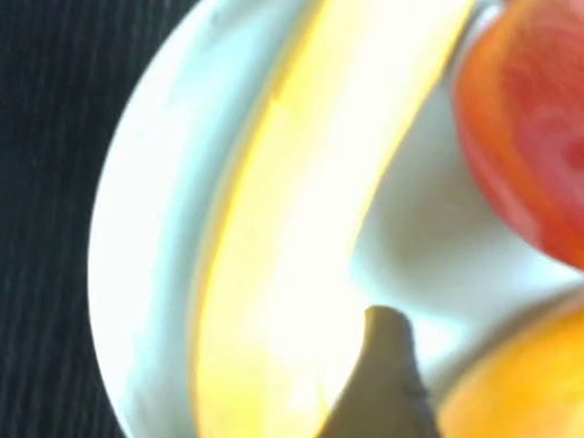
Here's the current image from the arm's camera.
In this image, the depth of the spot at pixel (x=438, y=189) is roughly 0.192 m.
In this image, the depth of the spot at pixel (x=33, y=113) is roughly 0.181 m.
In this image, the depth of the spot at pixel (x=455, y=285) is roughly 0.197 m.
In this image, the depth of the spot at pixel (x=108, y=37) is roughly 0.180 m.
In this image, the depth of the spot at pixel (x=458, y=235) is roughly 0.195 m.
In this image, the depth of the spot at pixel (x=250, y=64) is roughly 0.171 m.
